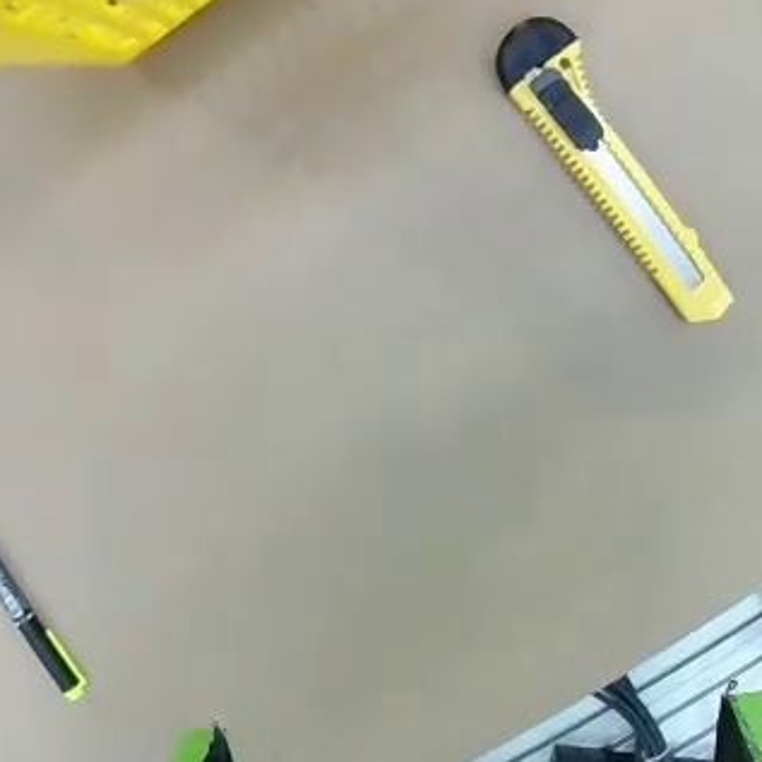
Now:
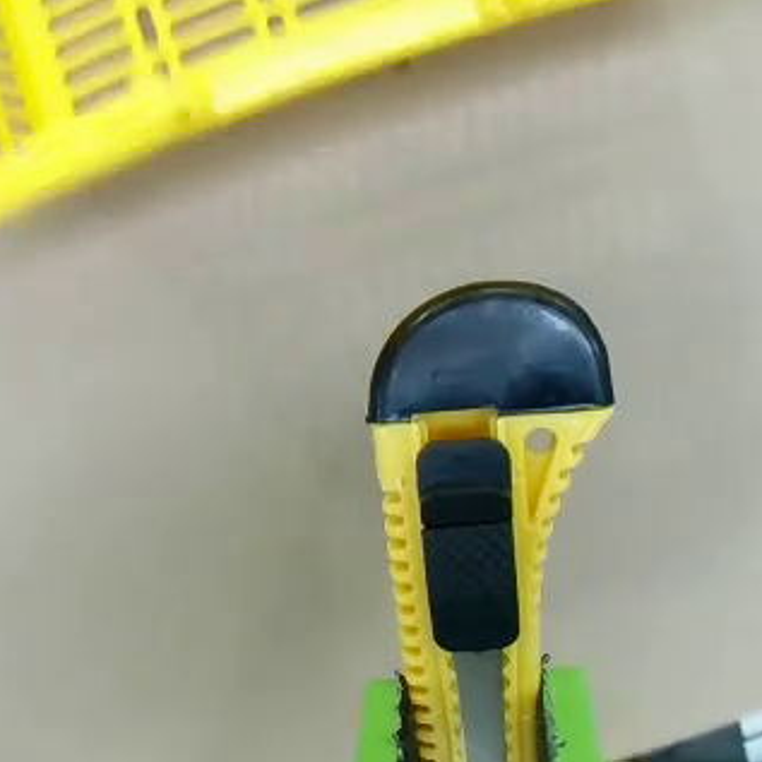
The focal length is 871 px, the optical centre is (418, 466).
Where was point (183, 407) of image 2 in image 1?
[292, 256]
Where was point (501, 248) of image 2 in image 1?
[570, 10]
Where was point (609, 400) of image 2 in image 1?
moved
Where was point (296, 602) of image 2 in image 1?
[464, 437]
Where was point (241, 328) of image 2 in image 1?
[332, 156]
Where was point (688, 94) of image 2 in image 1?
out of view
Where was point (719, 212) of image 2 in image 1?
out of view
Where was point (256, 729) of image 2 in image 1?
[453, 603]
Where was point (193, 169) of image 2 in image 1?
[241, 18]
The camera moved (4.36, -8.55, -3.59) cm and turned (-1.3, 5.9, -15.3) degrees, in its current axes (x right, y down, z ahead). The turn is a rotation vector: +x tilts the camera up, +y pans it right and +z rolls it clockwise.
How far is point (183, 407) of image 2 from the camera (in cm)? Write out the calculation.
Same point in image 1: (292, 256)
Lens distortion: small
Corrected for the turn = (292, 256) rotated by (1.3, -5.9, 15.3) degrees = (263, 193)
Shift in y = 193 - 407 = -214 px
Pixels from centre = 193 - 466 = -273 px
Depth = (focal length × move down - pixels from centre × move ahead) / shift = (871 × (-8.55) - (-273) × (-3.59)) / (-214) = (-7447.05 - 980.07) / (-214) = -8427.12 / (-214) = 39.4 cm
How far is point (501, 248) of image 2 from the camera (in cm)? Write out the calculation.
Same point in image 1: (570, 10)
Lens distortion: too large to triangulate
Depth by eye ≈ 36.6 cm
